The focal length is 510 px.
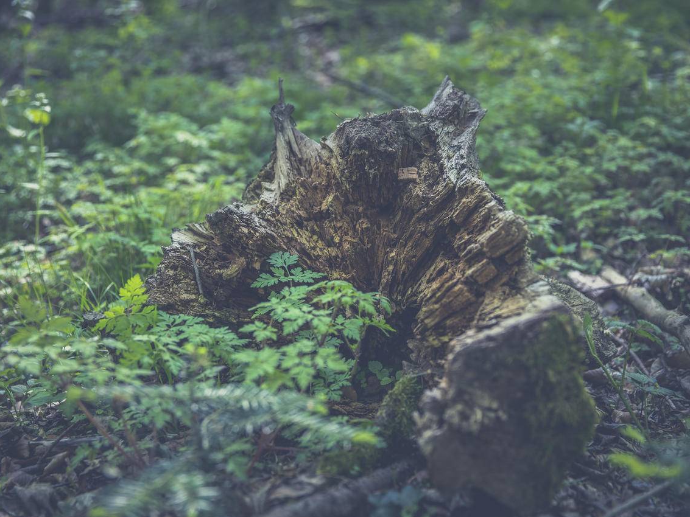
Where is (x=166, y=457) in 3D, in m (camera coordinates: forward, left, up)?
(2.41, 0.85, -0.95)

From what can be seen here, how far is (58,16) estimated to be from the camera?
10.9 m

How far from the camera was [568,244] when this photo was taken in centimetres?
442

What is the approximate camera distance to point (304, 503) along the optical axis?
2.04m

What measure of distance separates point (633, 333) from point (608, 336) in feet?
0.43

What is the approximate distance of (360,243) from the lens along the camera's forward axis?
300 centimetres

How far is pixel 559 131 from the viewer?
18.2 feet

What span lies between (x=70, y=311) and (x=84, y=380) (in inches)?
47.9

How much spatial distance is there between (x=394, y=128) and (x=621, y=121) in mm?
3782

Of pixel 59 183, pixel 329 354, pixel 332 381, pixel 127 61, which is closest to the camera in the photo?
pixel 329 354

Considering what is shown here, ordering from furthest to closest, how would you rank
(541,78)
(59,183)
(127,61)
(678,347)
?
(127,61)
(541,78)
(59,183)
(678,347)

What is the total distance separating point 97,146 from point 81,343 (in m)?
4.22

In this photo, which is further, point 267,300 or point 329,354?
point 267,300

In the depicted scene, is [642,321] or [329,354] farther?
[642,321]

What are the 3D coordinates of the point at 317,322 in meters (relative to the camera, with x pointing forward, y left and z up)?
(2.21, 0.12, -0.28)

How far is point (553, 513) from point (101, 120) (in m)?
6.44

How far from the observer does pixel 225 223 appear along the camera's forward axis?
2.94 m

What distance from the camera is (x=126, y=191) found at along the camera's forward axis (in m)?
5.12

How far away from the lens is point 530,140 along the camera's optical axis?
210 inches

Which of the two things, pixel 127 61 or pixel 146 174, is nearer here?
pixel 146 174

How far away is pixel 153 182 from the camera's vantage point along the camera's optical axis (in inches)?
218

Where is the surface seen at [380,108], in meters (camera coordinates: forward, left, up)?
(6.48, -0.45, 1.92)

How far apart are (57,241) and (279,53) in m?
5.89
